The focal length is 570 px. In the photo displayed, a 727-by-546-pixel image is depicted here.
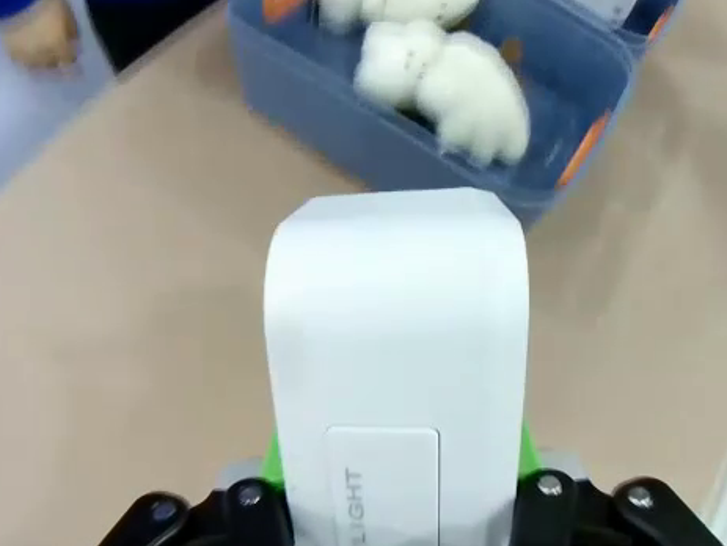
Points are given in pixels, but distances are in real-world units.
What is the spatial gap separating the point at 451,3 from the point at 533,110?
0.12m

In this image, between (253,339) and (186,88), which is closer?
(253,339)

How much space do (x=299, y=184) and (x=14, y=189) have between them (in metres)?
0.24

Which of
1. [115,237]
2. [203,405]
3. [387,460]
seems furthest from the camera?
[115,237]

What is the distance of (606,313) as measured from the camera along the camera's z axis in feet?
1.34

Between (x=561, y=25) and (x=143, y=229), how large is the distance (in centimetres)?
36.7

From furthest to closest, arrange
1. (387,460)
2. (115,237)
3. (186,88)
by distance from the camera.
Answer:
(186,88), (115,237), (387,460)

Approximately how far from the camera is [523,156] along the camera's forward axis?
0.45 m

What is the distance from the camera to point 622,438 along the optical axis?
1.213 feet

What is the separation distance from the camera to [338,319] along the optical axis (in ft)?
0.30

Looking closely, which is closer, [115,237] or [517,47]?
[115,237]

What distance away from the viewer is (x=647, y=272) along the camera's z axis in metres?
0.43

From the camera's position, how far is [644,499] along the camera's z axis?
9.6 centimetres

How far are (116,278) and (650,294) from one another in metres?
0.41

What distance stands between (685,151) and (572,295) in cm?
22.5

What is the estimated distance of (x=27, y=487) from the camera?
31.5 centimetres

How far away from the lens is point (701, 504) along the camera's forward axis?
35.2 cm

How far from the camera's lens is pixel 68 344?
35.8 centimetres

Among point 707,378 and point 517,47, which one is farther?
point 517,47

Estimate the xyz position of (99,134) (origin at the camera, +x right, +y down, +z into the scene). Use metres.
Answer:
(-0.218, -0.113, 0.426)

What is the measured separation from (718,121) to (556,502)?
1.922 ft

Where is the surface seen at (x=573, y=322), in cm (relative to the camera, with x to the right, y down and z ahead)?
(15.7, 3.7, 40.4)

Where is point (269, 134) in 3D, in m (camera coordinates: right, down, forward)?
(-0.076, -0.110, 0.442)
